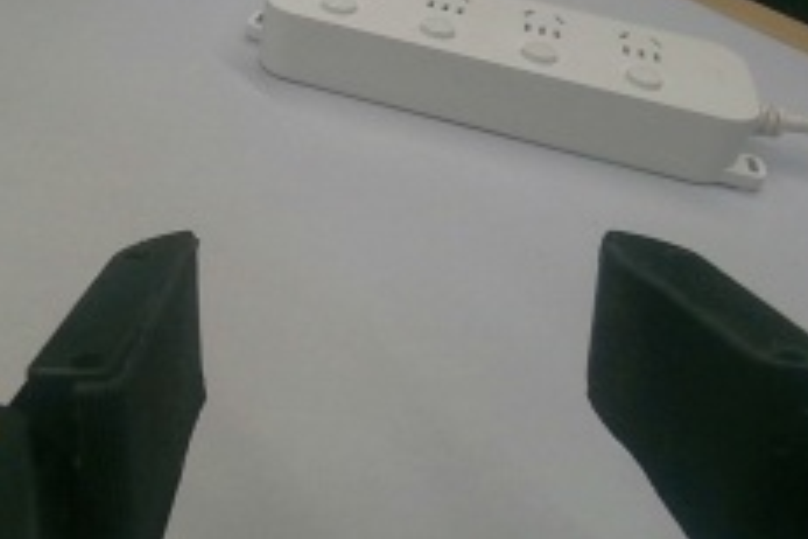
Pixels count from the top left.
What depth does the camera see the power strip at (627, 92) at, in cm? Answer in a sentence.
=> The camera is separated from the power strip at (627, 92) by 28.9 cm.
